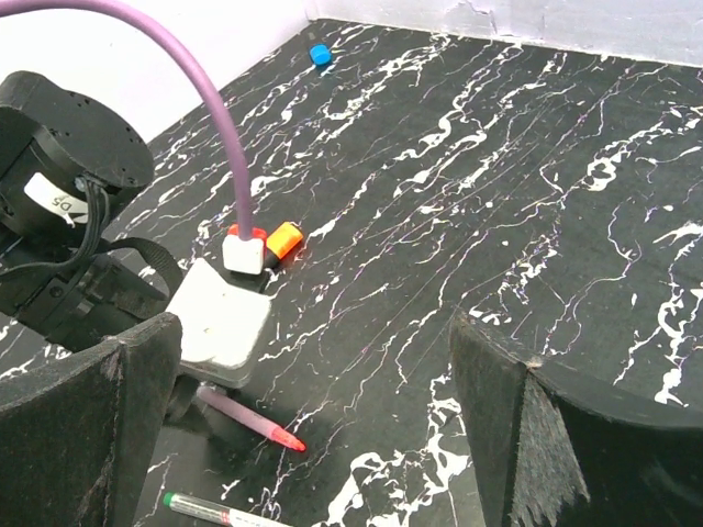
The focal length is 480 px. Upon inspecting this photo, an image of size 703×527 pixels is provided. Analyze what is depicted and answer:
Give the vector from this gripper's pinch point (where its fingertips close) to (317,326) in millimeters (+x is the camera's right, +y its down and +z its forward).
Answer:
(-16, 33, 243)

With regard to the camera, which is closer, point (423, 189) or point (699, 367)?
point (699, 367)

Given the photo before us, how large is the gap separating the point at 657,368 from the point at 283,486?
251mm

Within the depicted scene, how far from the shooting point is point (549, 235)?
0.390m

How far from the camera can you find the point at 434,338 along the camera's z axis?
1.168 feet

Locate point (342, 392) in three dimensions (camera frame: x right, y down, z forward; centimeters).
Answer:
(-0.7, 9.4, 34.7)

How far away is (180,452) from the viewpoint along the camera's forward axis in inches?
13.74

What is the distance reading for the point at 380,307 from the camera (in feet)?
1.270

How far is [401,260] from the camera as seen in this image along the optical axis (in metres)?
0.414

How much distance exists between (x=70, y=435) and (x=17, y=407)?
0.051 ft

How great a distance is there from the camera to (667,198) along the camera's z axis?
384mm

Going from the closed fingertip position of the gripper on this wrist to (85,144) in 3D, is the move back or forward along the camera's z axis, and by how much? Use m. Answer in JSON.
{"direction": "forward", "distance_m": 0.058}

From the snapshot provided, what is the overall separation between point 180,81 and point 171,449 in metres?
0.572

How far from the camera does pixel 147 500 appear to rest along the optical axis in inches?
13.07

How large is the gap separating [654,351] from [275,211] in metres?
0.356

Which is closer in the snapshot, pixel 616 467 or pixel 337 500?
pixel 616 467

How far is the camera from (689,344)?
1.001 ft

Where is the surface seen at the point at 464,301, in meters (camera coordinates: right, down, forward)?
(0.087, 0.029, 0.371)

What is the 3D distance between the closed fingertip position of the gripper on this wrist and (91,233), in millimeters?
135

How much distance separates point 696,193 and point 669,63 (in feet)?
0.640

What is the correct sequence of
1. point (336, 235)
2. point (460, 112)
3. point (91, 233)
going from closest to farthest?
1. point (91, 233)
2. point (336, 235)
3. point (460, 112)

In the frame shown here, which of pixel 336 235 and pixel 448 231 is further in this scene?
pixel 336 235

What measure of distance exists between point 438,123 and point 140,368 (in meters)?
0.474

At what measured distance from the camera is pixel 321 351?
1.229 ft

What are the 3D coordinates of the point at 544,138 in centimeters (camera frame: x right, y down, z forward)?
(18.7, -12.1, 46.7)

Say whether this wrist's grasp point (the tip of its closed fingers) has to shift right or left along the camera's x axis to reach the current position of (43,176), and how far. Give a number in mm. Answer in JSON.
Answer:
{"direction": "left", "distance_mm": 123}

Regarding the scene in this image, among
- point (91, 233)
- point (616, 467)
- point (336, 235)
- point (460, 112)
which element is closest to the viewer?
point (616, 467)
